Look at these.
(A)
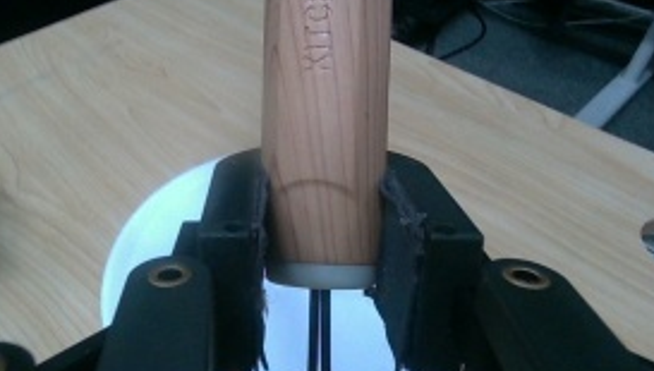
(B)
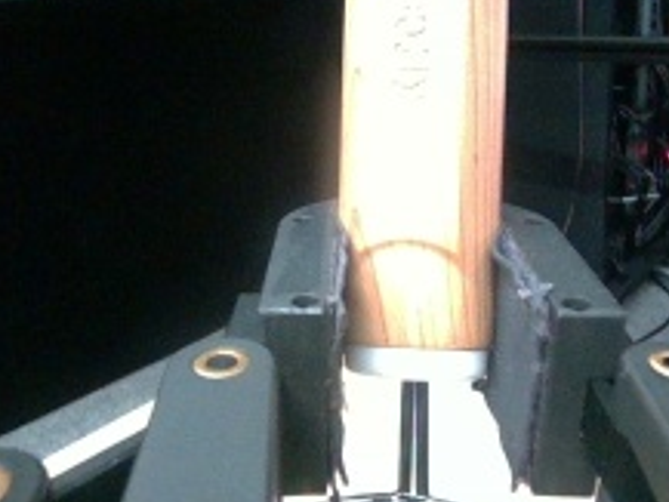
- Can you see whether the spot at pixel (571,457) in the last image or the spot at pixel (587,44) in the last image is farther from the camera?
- the spot at pixel (587,44) in the last image
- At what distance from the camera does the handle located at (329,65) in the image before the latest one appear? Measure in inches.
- 3.6 inches
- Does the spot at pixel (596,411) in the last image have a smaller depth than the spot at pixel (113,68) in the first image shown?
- yes
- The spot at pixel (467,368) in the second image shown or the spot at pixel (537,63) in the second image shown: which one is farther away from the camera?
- the spot at pixel (537,63) in the second image shown
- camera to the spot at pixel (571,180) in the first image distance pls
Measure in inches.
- 15.4 inches
